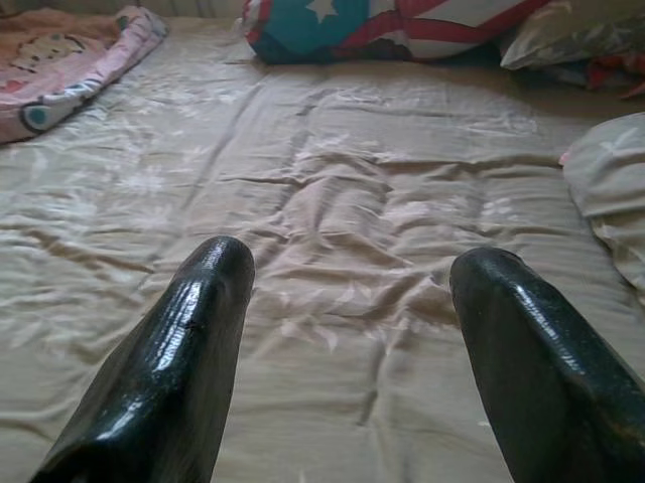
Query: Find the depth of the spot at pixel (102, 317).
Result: 16 in
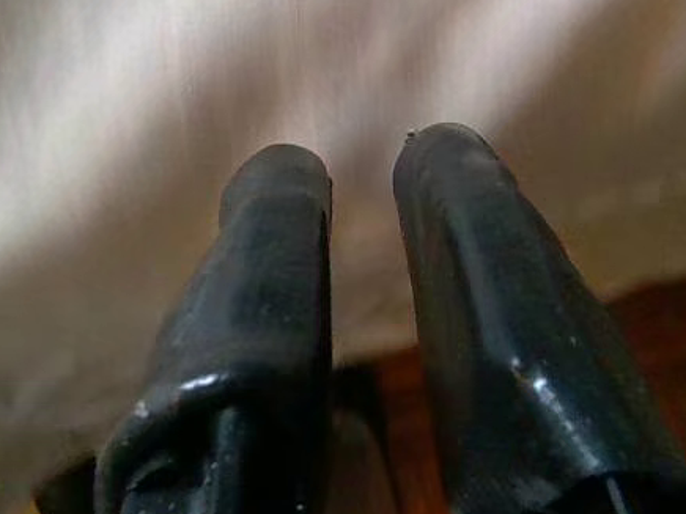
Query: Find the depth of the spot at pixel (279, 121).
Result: 4 in
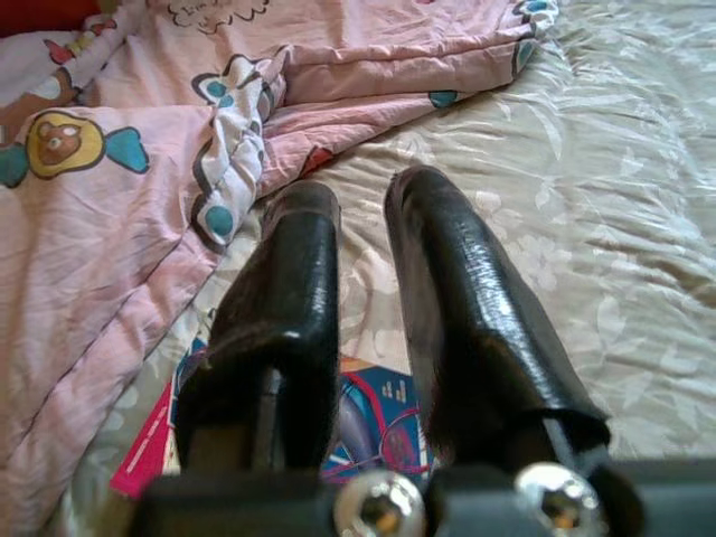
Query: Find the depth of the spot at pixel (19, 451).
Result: 11 in
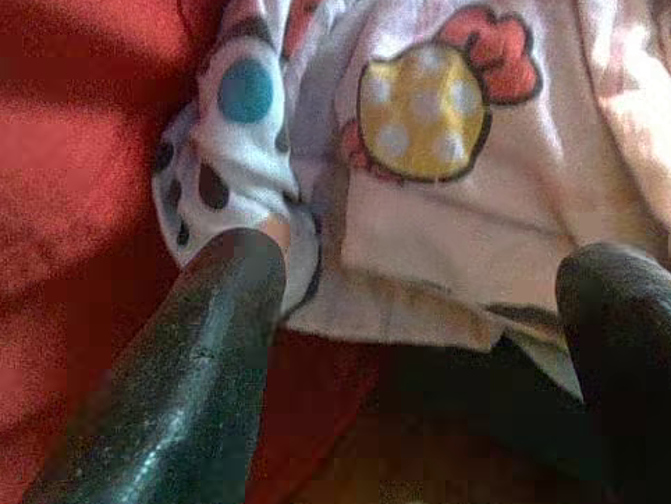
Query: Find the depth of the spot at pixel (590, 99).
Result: 8 in
